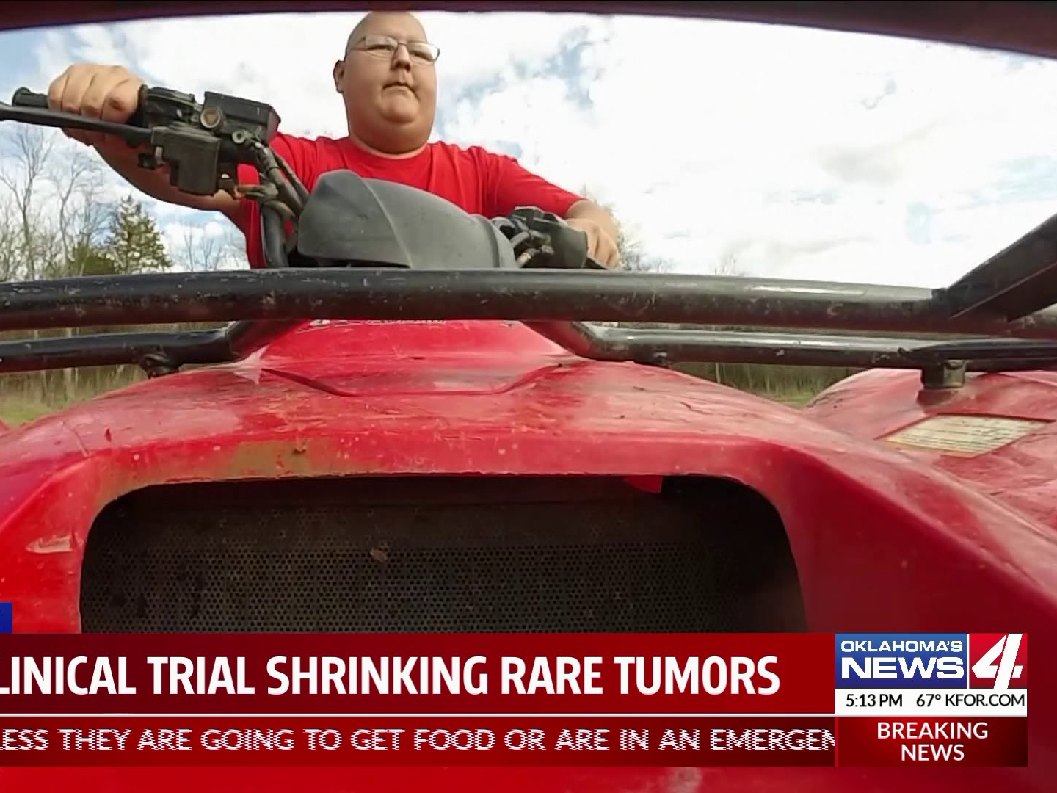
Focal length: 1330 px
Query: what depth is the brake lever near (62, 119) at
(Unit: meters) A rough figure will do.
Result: ~1.2 m
